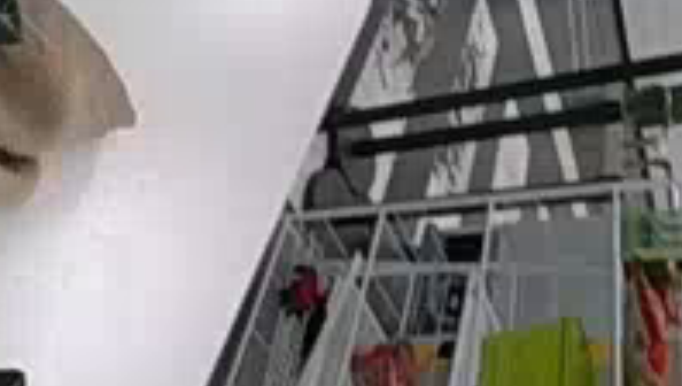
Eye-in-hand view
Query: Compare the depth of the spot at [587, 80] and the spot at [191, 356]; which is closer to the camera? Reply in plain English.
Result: Between the spot at [191, 356] and the spot at [587, 80], the nearer to the camera turns out to be the spot at [191, 356].
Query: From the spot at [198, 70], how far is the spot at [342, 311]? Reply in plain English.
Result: The segment joining the spot at [198, 70] and the spot at [342, 311] has a length of 1.632 meters.
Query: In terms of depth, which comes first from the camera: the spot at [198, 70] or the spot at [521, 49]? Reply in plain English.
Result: In the depth comparison of the spot at [198, 70] and the spot at [521, 49], the closer one is the spot at [198, 70].
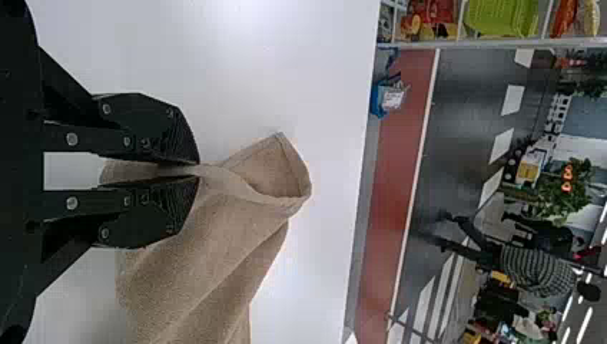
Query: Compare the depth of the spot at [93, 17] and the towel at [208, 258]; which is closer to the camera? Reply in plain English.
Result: Between the towel at [208, 258] and the spot at [93, 17], the nearer to the camera turns out to be the spot at [93, 17].
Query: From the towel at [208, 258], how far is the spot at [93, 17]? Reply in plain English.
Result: The segment joining the towel at [208, 258] and the spot at [93, 17] has a length of 0.215 meters.
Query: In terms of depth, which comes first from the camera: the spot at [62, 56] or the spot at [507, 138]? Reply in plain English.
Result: In the depth comparison of the spot at [62, 56] and the spot at [507, 138], the closer one is the spot at [62, 56].
